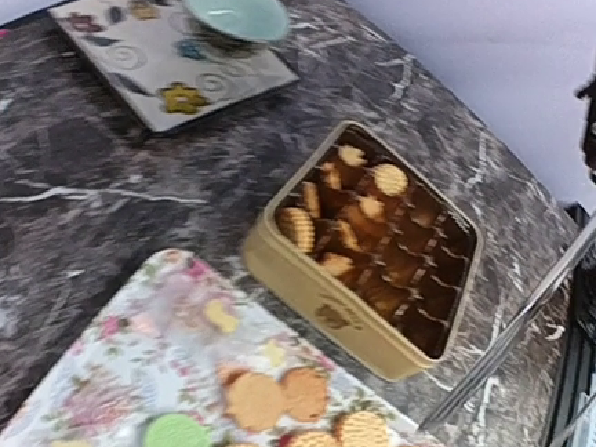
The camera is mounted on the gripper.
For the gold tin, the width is 18 cm.
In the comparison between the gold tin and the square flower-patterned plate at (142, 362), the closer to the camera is the square flower-patterned plate.
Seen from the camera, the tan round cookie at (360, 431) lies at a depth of 34 cm.
